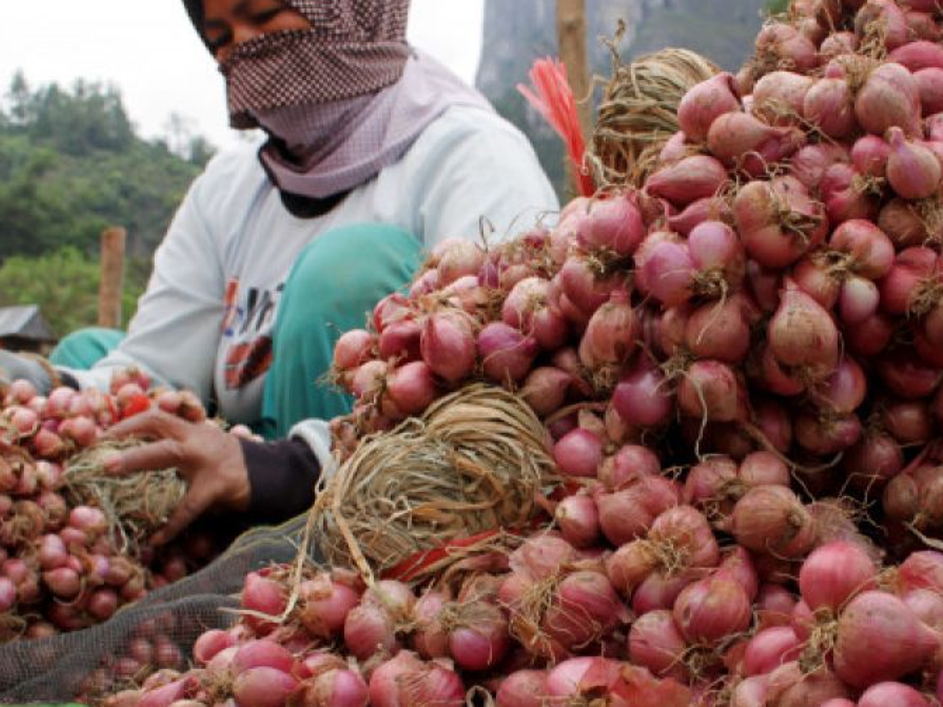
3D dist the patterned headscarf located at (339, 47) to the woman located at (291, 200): 0.7 feet
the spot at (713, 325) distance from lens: 3.6 feet
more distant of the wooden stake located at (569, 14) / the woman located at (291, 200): the wooden stake
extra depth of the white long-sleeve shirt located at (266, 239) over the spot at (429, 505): 2.9 feet
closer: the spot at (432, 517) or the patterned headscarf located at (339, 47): the spot at (432, 517)
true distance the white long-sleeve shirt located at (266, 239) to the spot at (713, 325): 3.7 feet
